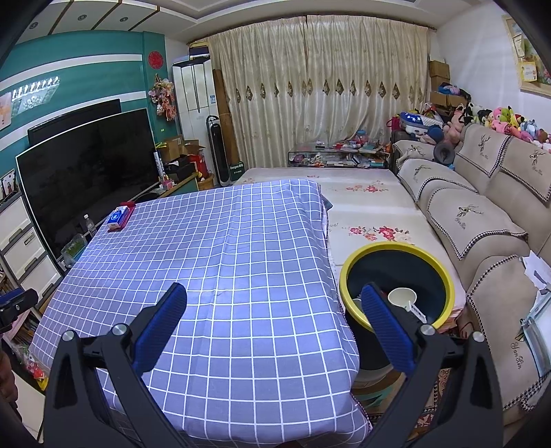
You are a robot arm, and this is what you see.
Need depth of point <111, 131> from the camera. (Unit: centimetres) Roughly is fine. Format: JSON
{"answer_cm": 133}
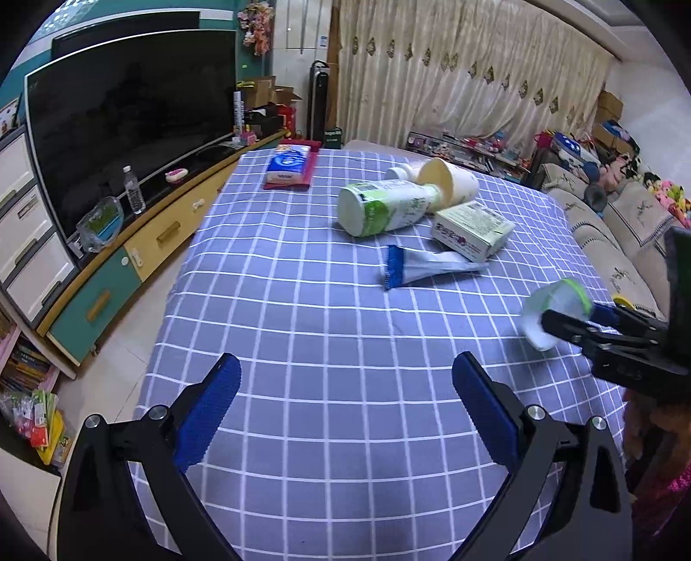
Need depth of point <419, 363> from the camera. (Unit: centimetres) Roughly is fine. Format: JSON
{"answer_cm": 19}
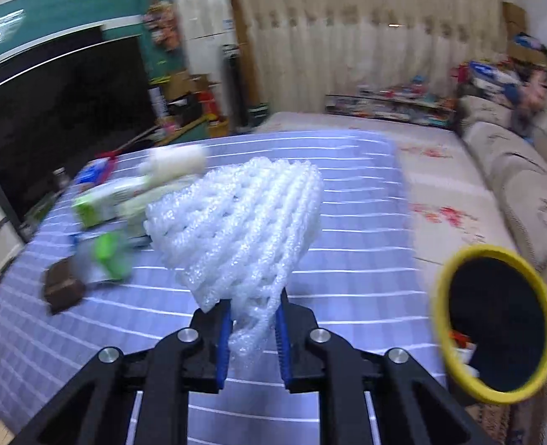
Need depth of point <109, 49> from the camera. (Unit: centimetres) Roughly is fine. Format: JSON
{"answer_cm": 125}
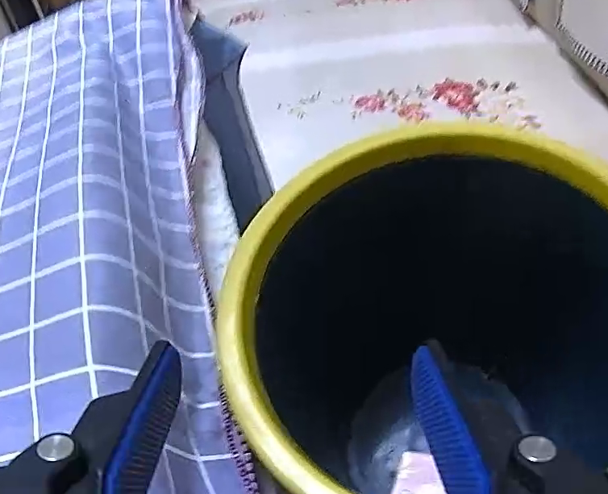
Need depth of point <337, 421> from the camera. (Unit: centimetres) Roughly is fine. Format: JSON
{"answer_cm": 34}
